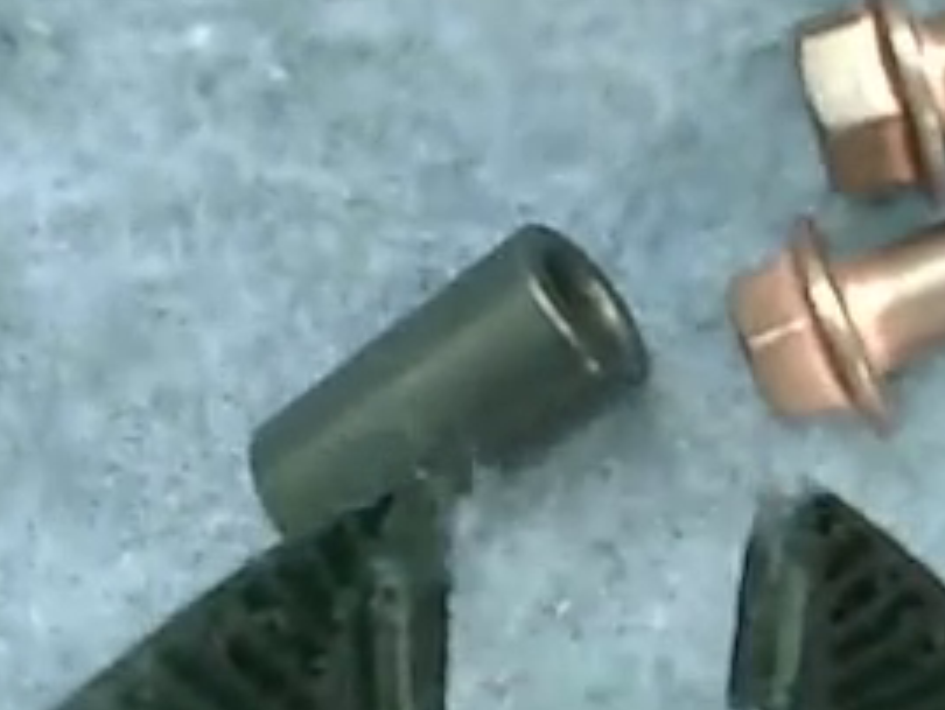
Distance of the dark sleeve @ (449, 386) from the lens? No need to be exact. It's roughly 14 cm from the lens.
